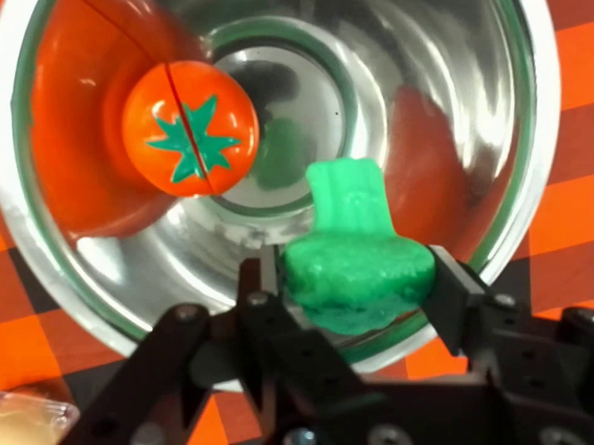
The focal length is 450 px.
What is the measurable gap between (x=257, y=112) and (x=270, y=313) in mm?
136

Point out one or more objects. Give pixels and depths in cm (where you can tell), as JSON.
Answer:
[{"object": "bowl", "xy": [164, 266]}, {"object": "red toy tomato", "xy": [190, 133], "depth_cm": 17.9}, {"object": "green toy", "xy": [354, 272], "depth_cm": 14.3}]

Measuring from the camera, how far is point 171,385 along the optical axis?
0.299 ft

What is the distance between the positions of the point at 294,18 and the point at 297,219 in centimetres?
9.9

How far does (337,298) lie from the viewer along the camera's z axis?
0.466 feet

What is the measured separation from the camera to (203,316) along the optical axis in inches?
4.48

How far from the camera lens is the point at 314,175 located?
0.574 feet

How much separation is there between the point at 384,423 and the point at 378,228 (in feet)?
0.30

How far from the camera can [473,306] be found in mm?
133

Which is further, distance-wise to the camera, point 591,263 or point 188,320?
point 591,263

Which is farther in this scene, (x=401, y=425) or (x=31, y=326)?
(x=31, y=326)

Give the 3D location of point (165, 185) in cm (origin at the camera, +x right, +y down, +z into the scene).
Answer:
(-5.6, -1.6, 18.8)

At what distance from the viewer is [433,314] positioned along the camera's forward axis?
0.517 ft

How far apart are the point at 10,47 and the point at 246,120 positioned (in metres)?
0.09

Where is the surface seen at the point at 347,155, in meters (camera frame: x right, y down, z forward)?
(0.026, -0.035, 0.236)

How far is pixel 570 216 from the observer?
27.7cm

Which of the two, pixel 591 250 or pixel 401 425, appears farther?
pixel 591 250

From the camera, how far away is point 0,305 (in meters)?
0.24
